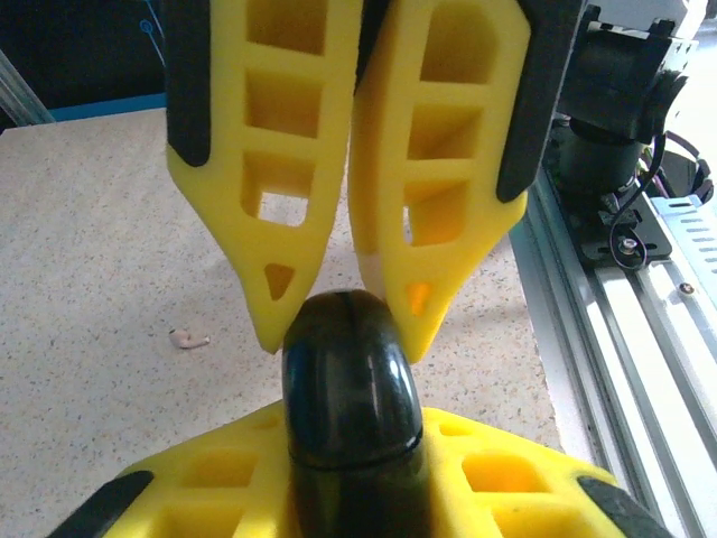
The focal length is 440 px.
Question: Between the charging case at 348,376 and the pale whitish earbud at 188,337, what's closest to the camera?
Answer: the charging case

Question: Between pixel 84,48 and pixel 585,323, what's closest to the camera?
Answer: pixel 585,323

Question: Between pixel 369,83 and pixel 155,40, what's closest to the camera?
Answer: pixel 369,83

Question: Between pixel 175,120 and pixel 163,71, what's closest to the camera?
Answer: pixel 175,120

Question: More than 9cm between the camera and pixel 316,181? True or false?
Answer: false

